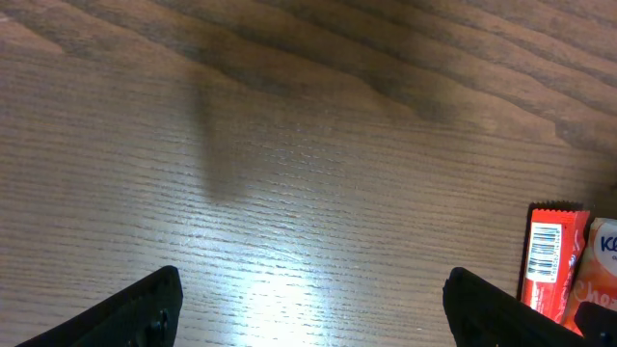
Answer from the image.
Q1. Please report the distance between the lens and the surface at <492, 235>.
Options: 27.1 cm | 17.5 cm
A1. 17.5 cm

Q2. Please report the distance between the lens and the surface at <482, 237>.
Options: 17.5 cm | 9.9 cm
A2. 17.5 cm

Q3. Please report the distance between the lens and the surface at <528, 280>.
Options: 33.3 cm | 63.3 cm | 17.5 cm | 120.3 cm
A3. 17.5 cm

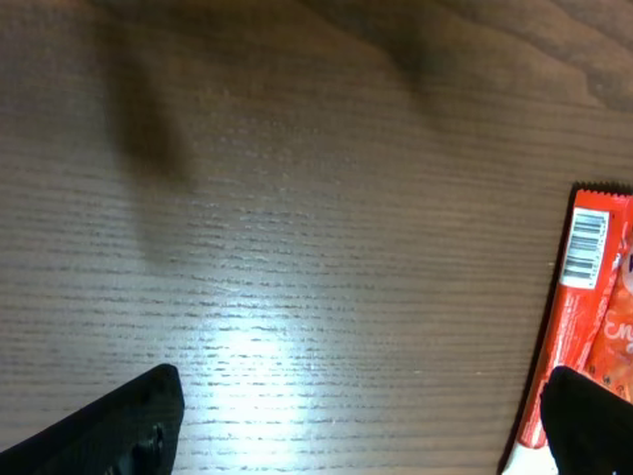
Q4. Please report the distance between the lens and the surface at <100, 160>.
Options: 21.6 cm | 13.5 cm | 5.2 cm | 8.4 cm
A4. 13.5 cm

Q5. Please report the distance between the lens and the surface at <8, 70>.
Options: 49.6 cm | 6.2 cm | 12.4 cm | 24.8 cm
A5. 12.4 cm

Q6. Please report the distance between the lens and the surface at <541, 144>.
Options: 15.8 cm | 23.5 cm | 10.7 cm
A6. 15.8 cm

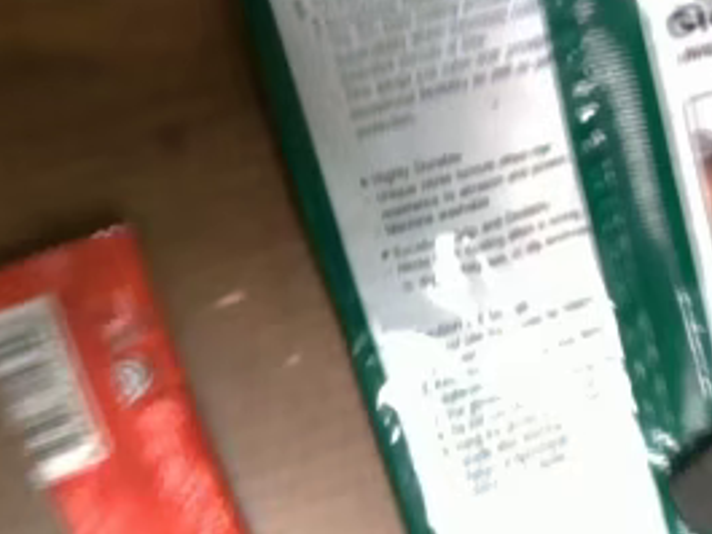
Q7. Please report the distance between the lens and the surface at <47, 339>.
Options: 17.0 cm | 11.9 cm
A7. 17.0 cm

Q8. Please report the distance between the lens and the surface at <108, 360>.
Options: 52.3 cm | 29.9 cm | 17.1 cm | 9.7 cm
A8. 17.1 cm

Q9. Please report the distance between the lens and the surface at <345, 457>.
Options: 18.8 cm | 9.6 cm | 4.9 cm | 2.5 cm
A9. 18.8 cm

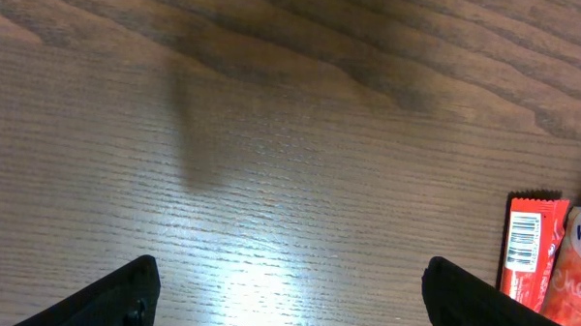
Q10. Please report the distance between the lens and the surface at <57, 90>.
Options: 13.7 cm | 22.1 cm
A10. 13.7 cm

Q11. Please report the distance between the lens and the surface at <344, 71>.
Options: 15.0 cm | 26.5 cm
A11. 15.0 cm

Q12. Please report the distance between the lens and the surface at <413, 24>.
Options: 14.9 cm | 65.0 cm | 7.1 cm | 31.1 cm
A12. 14.9 cm

